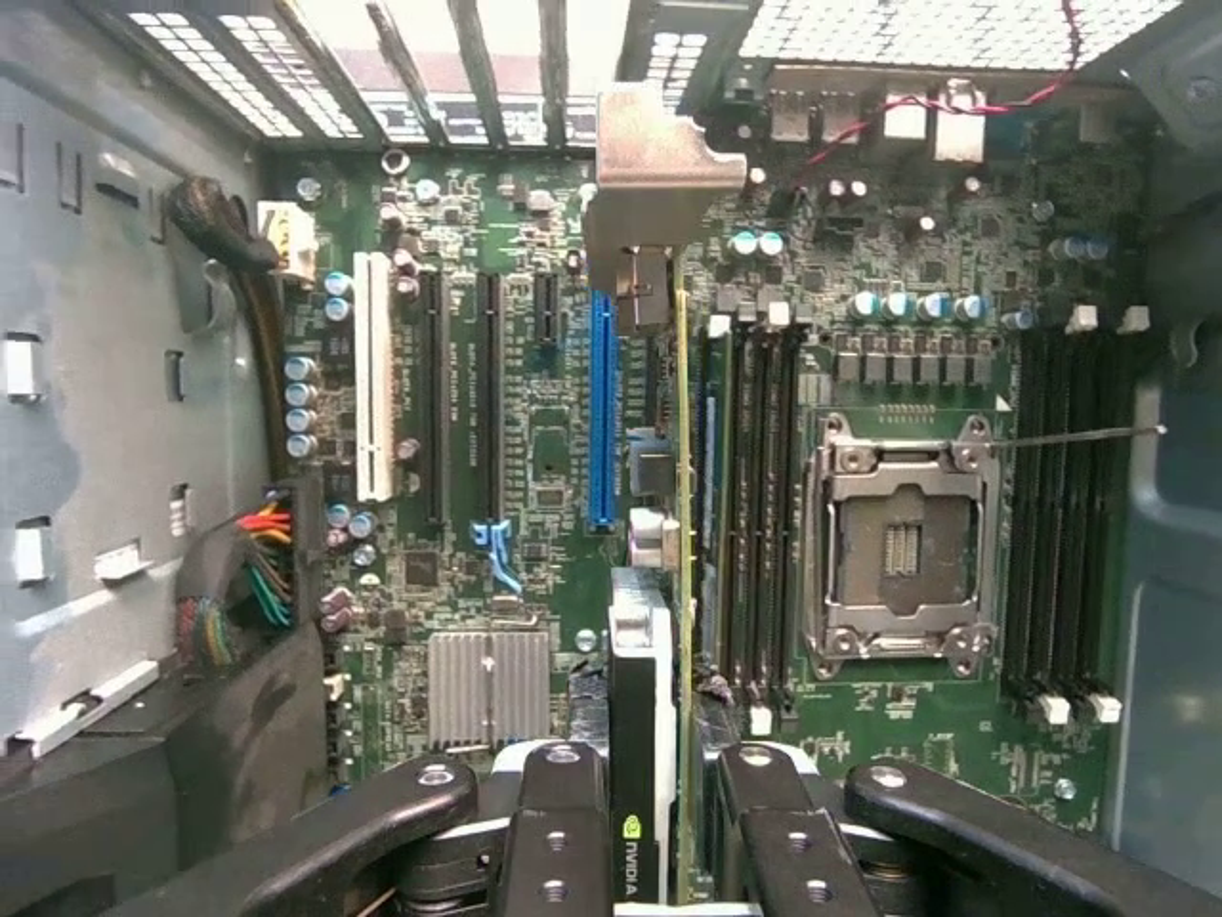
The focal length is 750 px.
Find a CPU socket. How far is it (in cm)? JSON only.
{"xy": [902, 511], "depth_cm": 28.6}
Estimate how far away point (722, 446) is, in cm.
26.5
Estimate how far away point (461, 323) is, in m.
0.274
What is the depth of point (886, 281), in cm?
28.0
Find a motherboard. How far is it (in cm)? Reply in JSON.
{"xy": [905, 572], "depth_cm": 28.9}
